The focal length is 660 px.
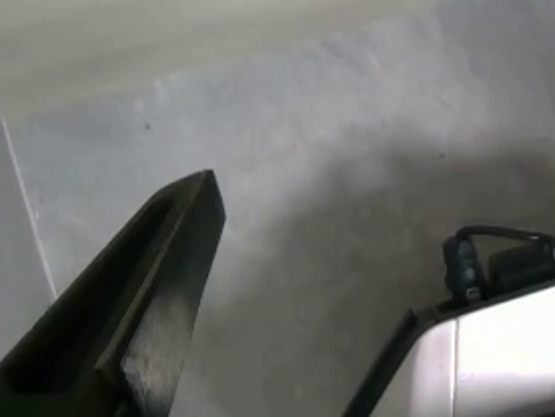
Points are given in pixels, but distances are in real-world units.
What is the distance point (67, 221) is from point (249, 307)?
0.195 metres

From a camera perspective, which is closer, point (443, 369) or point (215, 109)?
point (443, 369)

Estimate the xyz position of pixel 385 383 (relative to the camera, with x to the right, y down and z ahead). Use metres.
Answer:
(0.079, 0.127, 0.469)

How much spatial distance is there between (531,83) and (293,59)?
9.58 inches

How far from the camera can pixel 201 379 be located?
707mm

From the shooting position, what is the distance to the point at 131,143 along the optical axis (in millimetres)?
687

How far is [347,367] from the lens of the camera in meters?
0.692

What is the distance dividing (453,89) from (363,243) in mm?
183

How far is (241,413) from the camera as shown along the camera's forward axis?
27.90 inches

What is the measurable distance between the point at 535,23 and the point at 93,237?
1.626 feet

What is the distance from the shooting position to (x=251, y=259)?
2.253ft

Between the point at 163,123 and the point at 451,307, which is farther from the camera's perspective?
the point at 163,123

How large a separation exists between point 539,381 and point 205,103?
414mm

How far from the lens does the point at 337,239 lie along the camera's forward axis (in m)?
0.675

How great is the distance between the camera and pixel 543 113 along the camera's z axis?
0.640 m

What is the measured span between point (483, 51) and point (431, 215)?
176mm

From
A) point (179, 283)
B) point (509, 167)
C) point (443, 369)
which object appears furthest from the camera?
point (509, 167)

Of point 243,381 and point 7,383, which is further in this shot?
point 243,381

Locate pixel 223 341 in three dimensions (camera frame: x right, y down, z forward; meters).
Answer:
(-0.052, 0.137, 0.701)

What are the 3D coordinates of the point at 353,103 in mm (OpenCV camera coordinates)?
(78, -106, 661)

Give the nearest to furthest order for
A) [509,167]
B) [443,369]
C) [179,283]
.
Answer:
[179,283] → [443,369] → [509,167]

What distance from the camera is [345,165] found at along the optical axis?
66.7 cm

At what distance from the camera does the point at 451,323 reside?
44.9 centimetres
